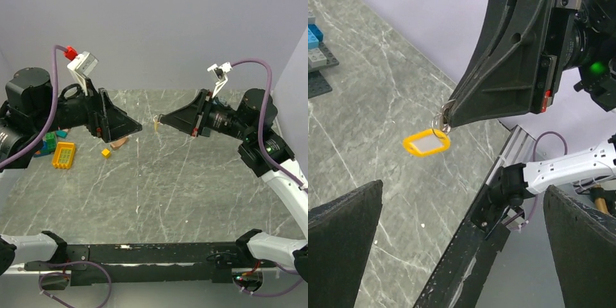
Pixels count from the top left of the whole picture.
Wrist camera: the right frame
Q: Depth of the yellow key tag seen at column 426, row 142 from the viewer? No need to be exact. Spell it out.
A: nine inches
Q: What distance is the surface at column 600, row 232 from the camera at? No need to be exact. Spell it out.
A: three inches
Q: distance camera the surface at column 494, row 86
No need to be exact. Spell it out.
A: nine inches
Q: Which one is closer up, the surface at column 323, row 250 or the surface at column 327, row 141?
A: the surface at column 323, row 250
Q: If you measured straight from the surface at column 375, row 98 to the yellow key tag seen at column 426, row 142 with a ruler, what would you get? No need to be exact. Spell it out.
A: twenty-one inches
Q: is the surface at column 375, row 98 more distant from the lens than the surface at column 388, row 22
Reply YES or NO.
A: NO
Q: Is the surface at column 397, row 67 more distant from the camera than 16 inches? Reply YES or NO.
A: YES
